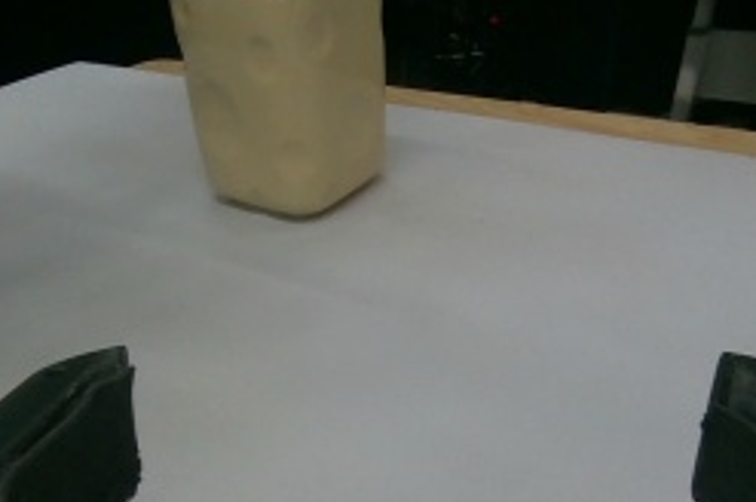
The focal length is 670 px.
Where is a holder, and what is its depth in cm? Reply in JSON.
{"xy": [286, 87], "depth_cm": 30.0}
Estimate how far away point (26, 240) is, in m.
0.354
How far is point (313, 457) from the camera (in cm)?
21.5
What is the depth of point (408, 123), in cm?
45.3
